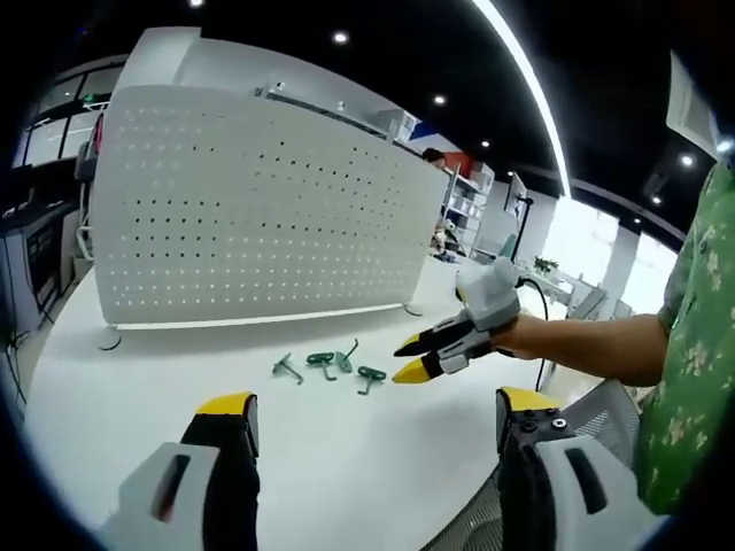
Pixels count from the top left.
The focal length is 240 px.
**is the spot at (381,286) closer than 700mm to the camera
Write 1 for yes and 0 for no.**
1

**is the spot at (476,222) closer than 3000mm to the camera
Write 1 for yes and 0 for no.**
0

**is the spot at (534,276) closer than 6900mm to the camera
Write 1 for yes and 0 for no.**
1

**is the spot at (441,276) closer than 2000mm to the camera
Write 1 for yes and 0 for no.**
1

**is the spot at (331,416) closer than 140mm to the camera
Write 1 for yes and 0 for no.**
0

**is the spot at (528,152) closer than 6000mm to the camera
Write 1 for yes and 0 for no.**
1

